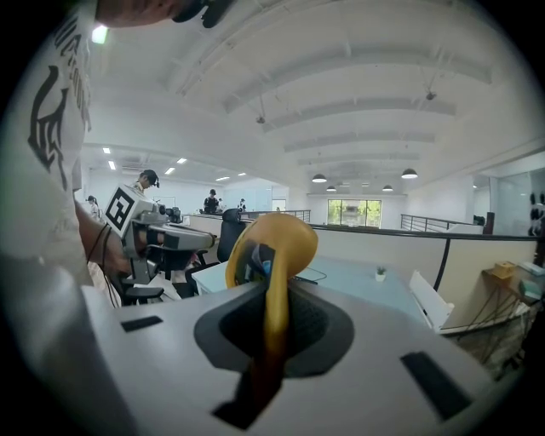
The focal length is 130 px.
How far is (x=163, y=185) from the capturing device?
4.66 meters

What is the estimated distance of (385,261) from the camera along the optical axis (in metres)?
0.79

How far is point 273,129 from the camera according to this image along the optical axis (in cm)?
359.1

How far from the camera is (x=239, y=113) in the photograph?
274.1cm

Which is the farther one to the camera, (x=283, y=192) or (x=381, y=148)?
(x=283, y=192)

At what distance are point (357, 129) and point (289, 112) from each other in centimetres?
221.9

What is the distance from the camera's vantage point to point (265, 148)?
13.512 ft

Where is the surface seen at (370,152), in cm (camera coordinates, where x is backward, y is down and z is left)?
(-412.1, -254.5, -365.7)

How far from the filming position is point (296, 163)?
19.229 ft

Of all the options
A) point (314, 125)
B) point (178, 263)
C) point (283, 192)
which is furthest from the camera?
point (283, 192)

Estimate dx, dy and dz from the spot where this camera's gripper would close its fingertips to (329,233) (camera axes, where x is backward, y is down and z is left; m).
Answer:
(-0.917, 0.097, -0.436)

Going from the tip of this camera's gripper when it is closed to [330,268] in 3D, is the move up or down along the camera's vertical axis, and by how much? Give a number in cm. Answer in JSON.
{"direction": "down", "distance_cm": 32.1}

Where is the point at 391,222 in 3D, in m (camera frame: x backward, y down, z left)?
(-5.594, 0.369, -6.152)

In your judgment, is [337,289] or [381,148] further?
[381,148]

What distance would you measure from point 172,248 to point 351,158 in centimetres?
610.1

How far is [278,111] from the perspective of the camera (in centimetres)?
289.4

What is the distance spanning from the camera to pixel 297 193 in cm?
652.3

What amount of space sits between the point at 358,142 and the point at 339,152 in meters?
0.99

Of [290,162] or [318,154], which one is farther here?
[290,162]

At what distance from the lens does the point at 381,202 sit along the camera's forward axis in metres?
5.68

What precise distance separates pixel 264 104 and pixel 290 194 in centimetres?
409.2

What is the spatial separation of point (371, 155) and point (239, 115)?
200.01 inches

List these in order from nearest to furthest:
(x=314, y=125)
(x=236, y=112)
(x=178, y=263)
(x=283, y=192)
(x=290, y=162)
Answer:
(x=178, y=263)
(x=236, y=112)
(x=314, y=125)
(x=290, y=162)
(x=283, y=192)

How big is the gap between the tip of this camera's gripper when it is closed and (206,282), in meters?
0.71

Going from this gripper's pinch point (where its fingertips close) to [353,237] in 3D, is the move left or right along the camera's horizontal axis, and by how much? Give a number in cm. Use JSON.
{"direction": "right", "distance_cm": 60.9}

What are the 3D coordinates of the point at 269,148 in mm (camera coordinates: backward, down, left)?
(-4298, -2436, 305)

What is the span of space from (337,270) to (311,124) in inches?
161.42
